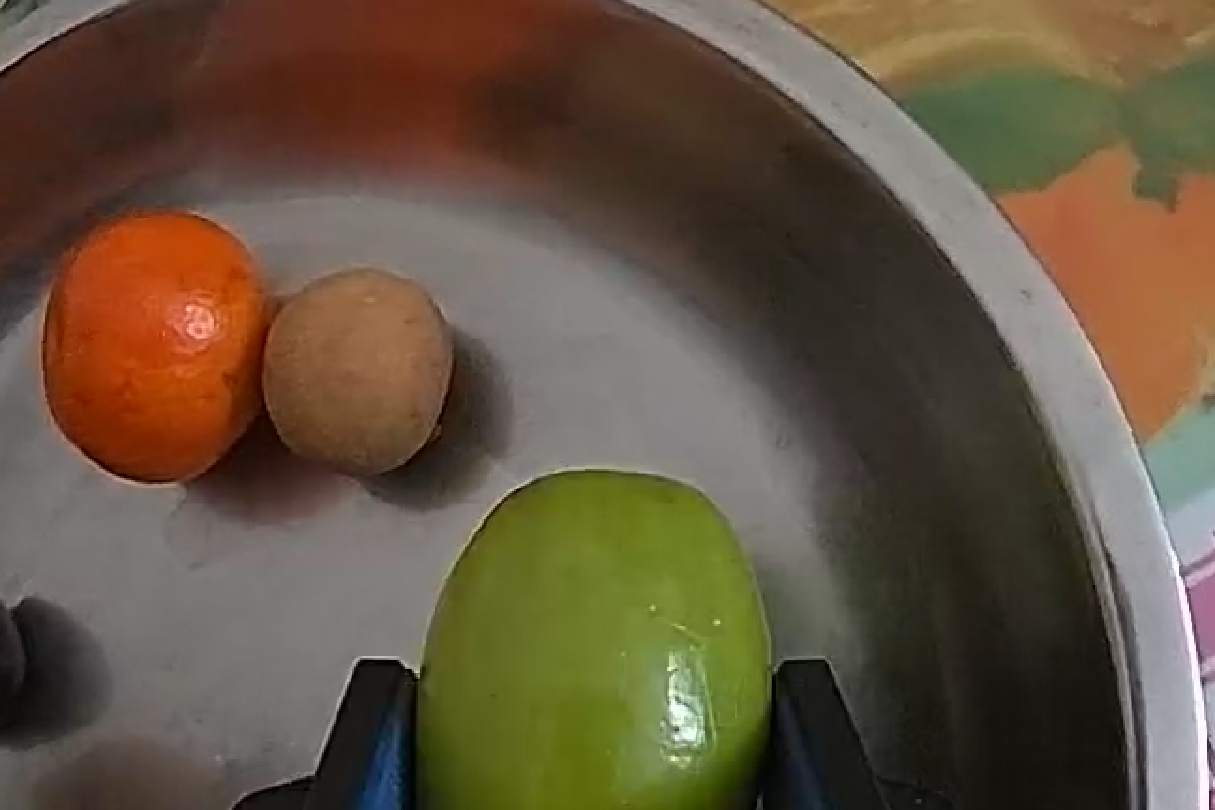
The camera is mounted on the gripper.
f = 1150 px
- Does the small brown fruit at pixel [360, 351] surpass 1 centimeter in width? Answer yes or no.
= Yes.
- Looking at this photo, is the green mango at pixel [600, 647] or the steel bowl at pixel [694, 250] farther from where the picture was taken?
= steel bowl
